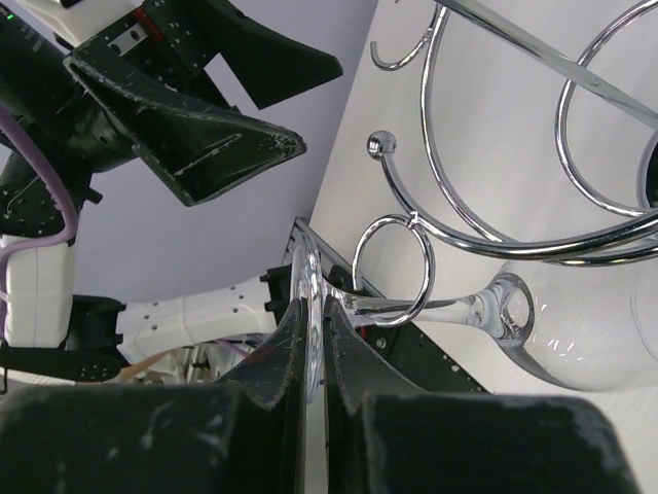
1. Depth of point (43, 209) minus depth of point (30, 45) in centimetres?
6.0 centimeters.
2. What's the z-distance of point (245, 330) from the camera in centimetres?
52.4 centimeters.
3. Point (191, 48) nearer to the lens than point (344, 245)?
Yep.
